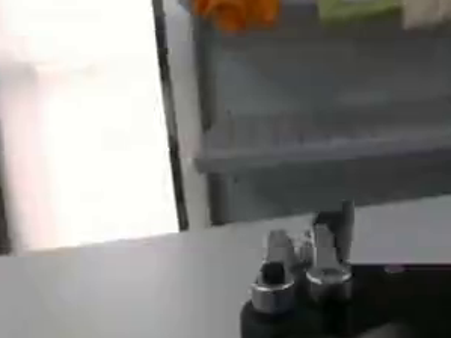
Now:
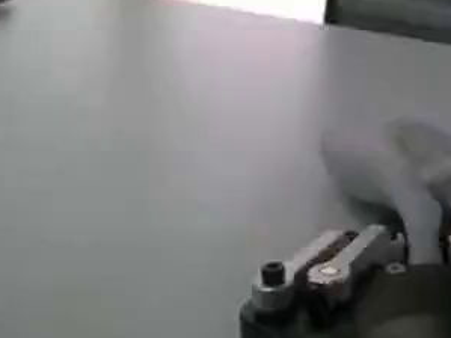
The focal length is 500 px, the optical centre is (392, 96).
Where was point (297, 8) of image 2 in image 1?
hidden
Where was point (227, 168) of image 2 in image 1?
out of view
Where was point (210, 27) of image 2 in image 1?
out of view
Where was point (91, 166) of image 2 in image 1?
out of view
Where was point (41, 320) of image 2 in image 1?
out of view
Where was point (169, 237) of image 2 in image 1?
out of view
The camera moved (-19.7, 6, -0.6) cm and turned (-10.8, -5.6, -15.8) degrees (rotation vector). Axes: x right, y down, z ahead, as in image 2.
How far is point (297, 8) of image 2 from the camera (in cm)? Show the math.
Same point in image 1: hidden, so can't triangulate
Estimated depth ≈ 169.7 cm
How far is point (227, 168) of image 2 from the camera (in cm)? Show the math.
Same point in image 1: out of view, so can't triangulate
Estimated depth ≈ 28.0 cm
